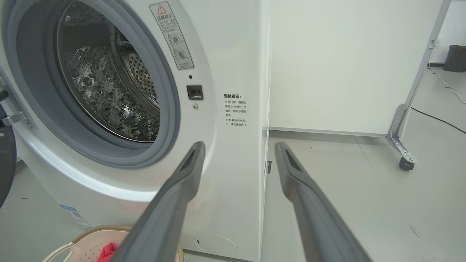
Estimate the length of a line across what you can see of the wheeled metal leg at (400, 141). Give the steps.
Physical size ≈ 24.4 cm
Edge pixels: (395, 113), (405, 169)
Apparent size = √((405 − 395)² + (169 − 113)²) = 57 px
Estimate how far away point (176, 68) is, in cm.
23.3
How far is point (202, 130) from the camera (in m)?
0.275
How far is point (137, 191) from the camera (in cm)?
38.4
